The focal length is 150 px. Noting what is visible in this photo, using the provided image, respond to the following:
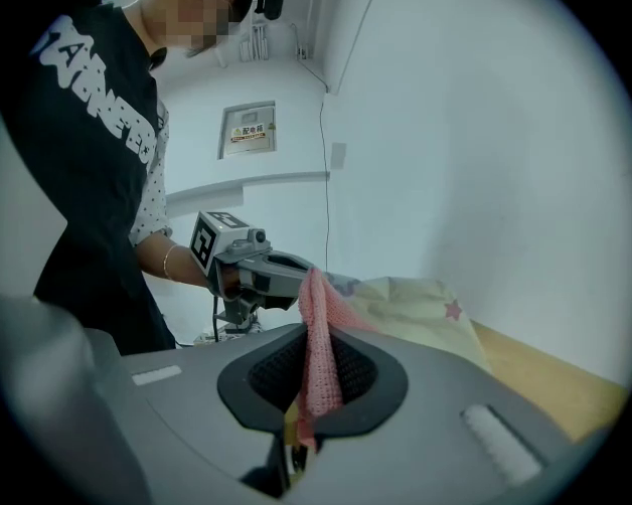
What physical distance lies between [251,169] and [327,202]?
60.2cm

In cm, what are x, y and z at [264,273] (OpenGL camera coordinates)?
(-5.6, -2.3, -16.1)

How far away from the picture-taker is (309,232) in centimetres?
108.1

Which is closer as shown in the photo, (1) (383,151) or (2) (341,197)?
(1) (383,151)

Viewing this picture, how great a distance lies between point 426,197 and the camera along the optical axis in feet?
1.310

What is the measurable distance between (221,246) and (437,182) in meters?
0.534

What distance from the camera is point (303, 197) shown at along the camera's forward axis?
1.054 metres

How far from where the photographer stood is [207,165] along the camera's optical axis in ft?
2.963

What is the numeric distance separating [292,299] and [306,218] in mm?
911

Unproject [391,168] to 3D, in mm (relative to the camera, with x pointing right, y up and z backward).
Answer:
(304, 334, -524)

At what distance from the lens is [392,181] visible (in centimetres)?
53.6

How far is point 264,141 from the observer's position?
3.183 ft

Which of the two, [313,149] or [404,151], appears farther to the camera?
[313,149]

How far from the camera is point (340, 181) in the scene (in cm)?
102.6

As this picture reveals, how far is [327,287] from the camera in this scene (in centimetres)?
12.3

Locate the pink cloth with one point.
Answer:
(319, 372)

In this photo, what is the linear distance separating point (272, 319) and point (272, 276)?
41.84 inches
